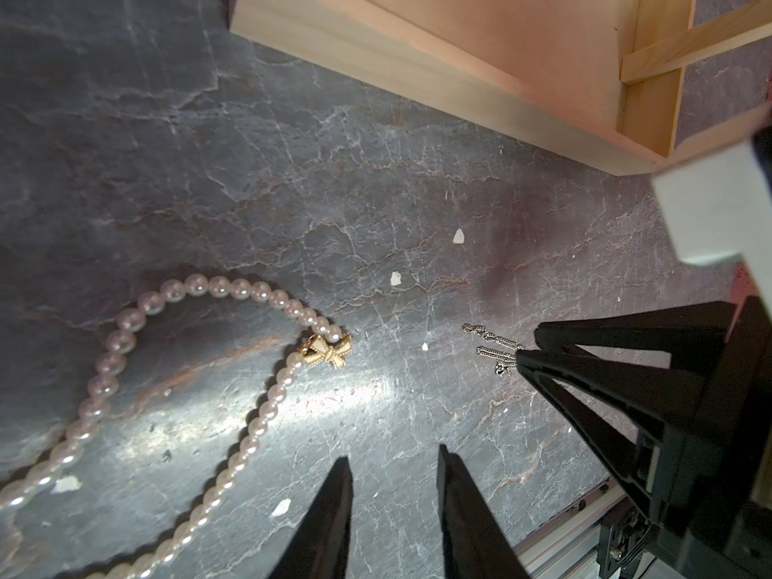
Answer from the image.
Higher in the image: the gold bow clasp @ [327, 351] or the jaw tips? the gold bow clasp @ [327, 351]
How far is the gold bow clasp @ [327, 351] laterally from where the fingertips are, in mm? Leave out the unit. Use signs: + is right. -32
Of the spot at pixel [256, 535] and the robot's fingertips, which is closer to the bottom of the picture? the spot at pixel [256, 535]
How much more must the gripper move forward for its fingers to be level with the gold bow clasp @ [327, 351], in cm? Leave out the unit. 5.8
